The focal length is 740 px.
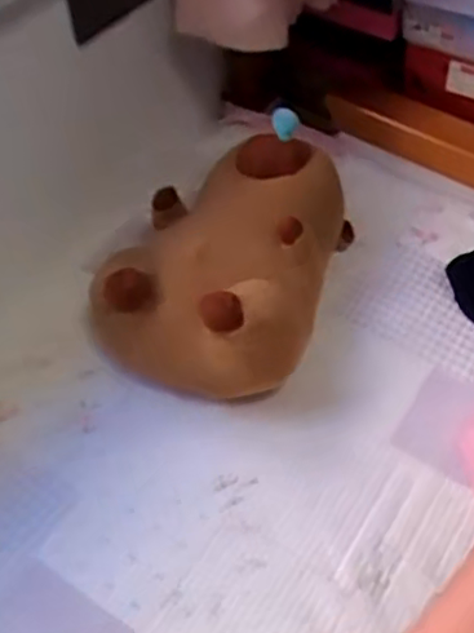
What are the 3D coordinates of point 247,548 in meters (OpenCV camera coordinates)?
(0.013, 0.289, 0.907)

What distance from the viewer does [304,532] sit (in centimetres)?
91.7

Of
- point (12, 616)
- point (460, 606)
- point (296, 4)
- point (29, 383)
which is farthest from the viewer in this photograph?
point (296, 4)

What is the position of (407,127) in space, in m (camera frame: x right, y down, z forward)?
(0.283, -0.313, 1.243)

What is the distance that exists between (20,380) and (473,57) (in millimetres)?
860

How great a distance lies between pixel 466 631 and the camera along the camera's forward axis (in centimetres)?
43.8

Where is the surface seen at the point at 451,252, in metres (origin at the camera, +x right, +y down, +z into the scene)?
(0.341, -0.101, 1.177)

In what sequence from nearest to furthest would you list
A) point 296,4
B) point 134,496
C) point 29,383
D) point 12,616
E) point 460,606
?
point 460,606 → point 12,616 → point 134,496 → point 29,383 → point 296,4

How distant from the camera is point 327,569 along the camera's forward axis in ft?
2.919

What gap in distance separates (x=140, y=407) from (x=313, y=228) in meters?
0.347

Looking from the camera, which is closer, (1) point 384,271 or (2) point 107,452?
(2) point 107,452

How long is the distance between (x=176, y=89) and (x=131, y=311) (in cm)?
53.8

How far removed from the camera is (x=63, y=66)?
110.5 centimetres

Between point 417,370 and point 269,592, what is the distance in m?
0.386

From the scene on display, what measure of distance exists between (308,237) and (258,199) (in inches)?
3.29

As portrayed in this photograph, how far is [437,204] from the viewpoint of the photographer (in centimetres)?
124.4

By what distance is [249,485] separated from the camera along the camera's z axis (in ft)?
3.153

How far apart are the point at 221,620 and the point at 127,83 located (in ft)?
2.813

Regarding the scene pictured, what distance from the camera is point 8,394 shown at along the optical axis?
1.032 metres

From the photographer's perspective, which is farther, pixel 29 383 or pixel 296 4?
pixel 296 4

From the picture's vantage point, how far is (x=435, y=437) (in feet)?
3.269

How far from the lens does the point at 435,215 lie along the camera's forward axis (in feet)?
4.054

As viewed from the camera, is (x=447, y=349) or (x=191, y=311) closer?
(x=191, y=311)
